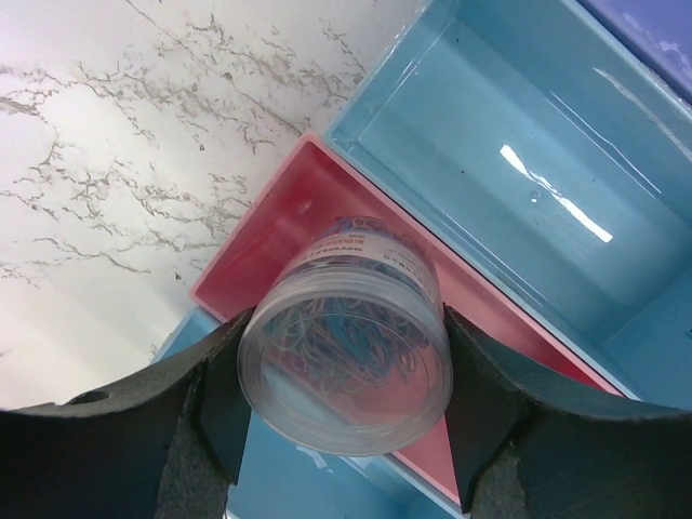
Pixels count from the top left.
(1) I want to know how far the light blue bin seen at column 508, row 121 is from the camera. Use centimeters.
Solution: 18.9 cm
(2) How far would my fingertips travel in a straight line to get to the white label seen at column 369, row 245? Use centimeters.
Solution: 3.1 cm
(3) State the distance between the gripper fingertips and the pink bin seen at column 316, row 188. Use centimeters.
Solution: 8.1 cm
